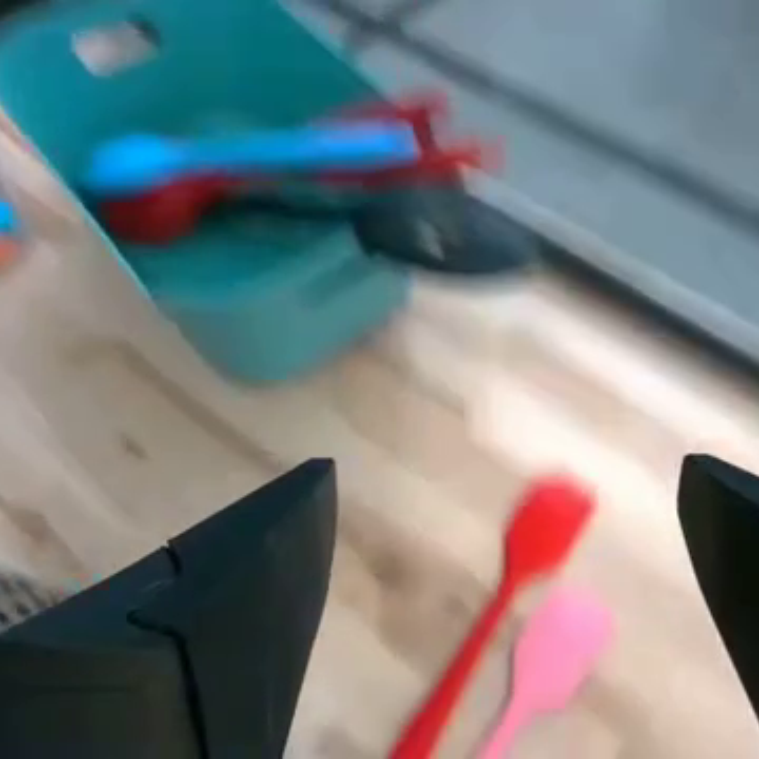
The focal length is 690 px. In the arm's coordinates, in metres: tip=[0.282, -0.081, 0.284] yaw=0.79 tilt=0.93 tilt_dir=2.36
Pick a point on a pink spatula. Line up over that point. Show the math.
Pink spatula: at (570, 631)
Going straight down, the gripper lands at: (474, 711)
Error right in the image ≈ 0.053 m
Error up in the image ≈ 0.041 m
Image right, in the arm's axes = (cos(yaw), sin(yaw)) = (cos(0.79), sin(0.79)) = (0.704, 0.710)
Image up, in the arm's axes = (-sin(yaw), cos(yaw)) = (-0.710, 0.704)
Move = error right × image right + error up × image up = 0.053 × (0.704, 0.710) + 0.041 × (-0.710, 0.704) = (0.008, 0.066) m
Target = tip + move = (0.282, -0.081) + (0.008, 0.066) = (0.290, -0.015) m
Length of the move = √(0.008² + 0.066²) = 0.066 m
Lined up before moving (within 0.02 m)? 0.066 ≥ 0.02, so no
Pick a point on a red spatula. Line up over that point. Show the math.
Red spatula: at (551, 517)
Going straight down, the gripper lands at: (474, 711)
Error right in the image ≈ 0.046 m
Error up in the image ≈ 0.106 m
Image right, in the arm's axes = (cos(yaw), sin(yaw)) = (cos(0.79), sin(0.79)) = (0.704, 0.710)
Image up, in the arm's axes = (-sin(yaw), cos(yaw)) = (-0.710, 0.704)
Move = error right × image right + error up × image up = 0.046 × (0.704, 0.710) + 0.106 × (-0.710, 0.704) = (-0.043, 0.107) m
Target = tip + move = (0.282, -0.081) + (-0.043, 0.107) = (0.239, 0.026) m
Length of the move = √((-0.043)² + 0.107²) = 0.115 m
Lined up before moving (within 0.02 m)? 0.115 ≥ 0.02, so no
